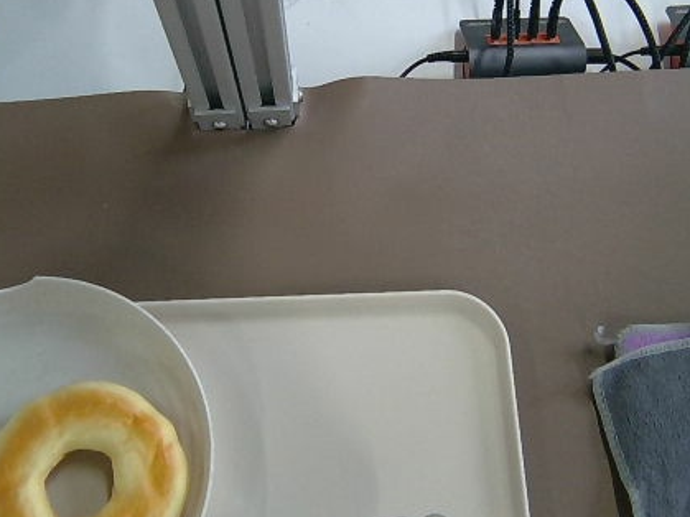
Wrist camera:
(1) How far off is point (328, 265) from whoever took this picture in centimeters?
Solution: 46.3
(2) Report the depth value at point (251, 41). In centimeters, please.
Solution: 40.7
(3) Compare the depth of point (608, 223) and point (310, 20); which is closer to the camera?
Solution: point (608, 223)
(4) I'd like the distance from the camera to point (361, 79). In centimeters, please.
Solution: 50.1
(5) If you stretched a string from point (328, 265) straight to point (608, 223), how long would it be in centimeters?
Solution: 17.6
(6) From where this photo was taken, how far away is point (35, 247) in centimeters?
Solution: 46.7
